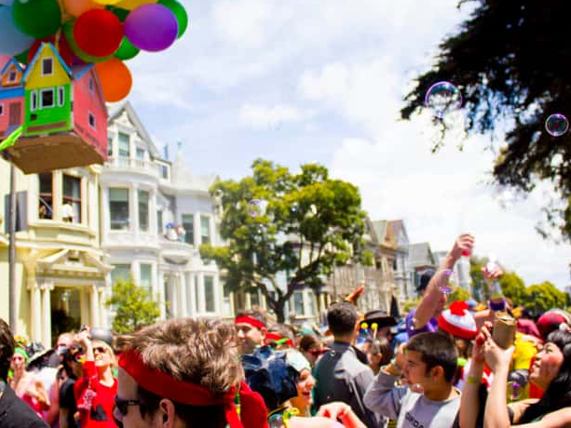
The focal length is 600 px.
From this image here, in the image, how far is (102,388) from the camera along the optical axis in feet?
14.8

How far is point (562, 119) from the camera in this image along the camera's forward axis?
9.09m

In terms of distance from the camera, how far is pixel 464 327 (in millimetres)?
4573

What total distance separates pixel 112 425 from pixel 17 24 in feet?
10.0

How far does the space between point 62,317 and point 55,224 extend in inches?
153

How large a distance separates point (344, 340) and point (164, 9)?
9.86ft

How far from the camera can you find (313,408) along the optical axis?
475 cm

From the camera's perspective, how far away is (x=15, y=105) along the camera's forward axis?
455cm

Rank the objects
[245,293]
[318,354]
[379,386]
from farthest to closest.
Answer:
1. [245,293]
2. [318,354]
3. [379,386]

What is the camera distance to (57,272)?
21.6 m

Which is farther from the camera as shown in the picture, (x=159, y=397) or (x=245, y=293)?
(x=245, y=293)

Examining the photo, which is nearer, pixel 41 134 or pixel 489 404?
pixel 489 404

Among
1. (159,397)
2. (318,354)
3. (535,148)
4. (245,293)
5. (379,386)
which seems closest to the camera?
(159,397)

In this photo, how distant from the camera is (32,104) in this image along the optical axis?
174 inches

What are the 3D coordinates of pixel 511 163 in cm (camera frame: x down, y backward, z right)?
(-105, -1256, 469)

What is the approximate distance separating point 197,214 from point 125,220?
21.9 feet

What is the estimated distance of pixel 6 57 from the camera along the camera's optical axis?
16.2 feet

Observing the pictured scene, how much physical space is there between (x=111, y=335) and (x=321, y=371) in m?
1.98

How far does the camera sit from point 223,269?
32.2 m

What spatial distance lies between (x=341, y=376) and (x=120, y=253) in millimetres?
24747

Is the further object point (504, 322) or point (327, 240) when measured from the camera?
point (327, 240)

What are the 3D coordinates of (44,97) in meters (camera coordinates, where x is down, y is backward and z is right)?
(-0.87, -4.45, -1.79)

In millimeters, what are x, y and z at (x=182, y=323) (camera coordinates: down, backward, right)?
(363, -1994, -343)
